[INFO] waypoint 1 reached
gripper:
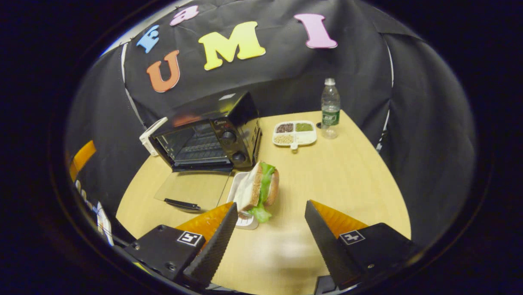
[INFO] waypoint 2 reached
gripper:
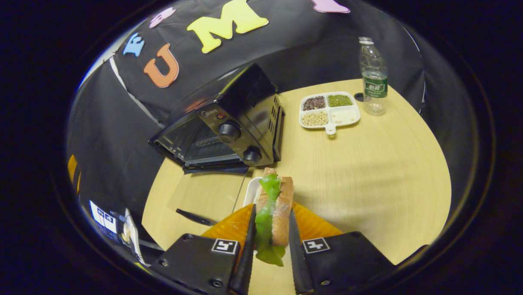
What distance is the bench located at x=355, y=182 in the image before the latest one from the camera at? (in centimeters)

The depth of the bench located at x=355, y=182 in the image before the latest one is 27.6 cm.

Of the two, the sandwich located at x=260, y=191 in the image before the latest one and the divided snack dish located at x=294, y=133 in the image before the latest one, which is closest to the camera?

Of the divided snack dish located at x=294, y=133 in the image before the latest one and the sandwich located at x=260, y=191 in the image before the latest one, the one nearer the lens is the sandwich.

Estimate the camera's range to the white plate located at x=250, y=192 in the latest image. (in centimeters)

The camera depth at the white plate located at x=250, y=192 in the latest image is 25.0 cm.

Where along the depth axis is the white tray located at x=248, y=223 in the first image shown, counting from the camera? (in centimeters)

The camera sees the white tray located at x=248, y=223 in the first image shown at a depth of 23.7 cm.

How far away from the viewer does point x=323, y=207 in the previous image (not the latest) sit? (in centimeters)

Point x=323, y=207 in the previous image (not the latest) has a depth from the camera of 11.6 cm.

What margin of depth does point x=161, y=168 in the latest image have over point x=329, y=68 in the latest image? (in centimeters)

Behind point x=329, y=68 in the latest image, at a greater camera distance, sits point x=161, y=168 in the latest image, by 29.7 cm.

